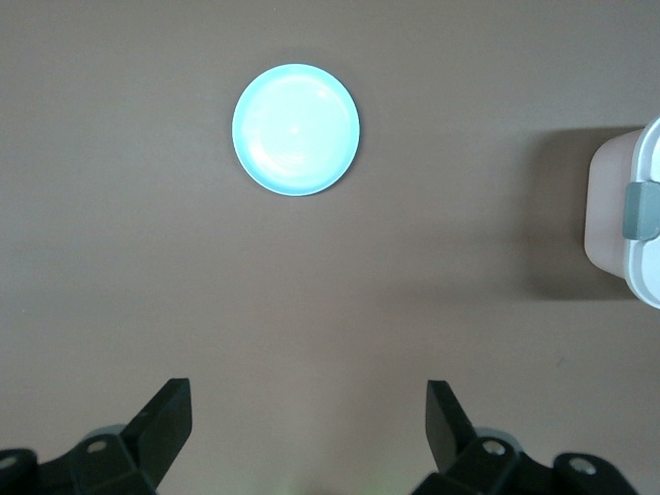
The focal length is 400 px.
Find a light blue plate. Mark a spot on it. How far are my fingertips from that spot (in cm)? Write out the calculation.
Where the fingertips would meet: pixel (308, 403), depth: about 16.4 cm
Light blue plate: pixel (296, 124), depth: about 58.8 cm
Ahead = object depth - fingertip depth = 58.8 - 16.4 = 42.4 cm
Right of the fingertips: about -4.4 cm
Down from the fingertips: about -25.0 cm
Straight-line distance = sqrt(ahead^2 + right^2 + down^2) = sqrt(42.4^2 + (-4.4)^2 + (-25.0)^2) = 49.4 cm
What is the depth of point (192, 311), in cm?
64.5
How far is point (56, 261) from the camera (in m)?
0.641
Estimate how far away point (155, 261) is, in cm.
63.4
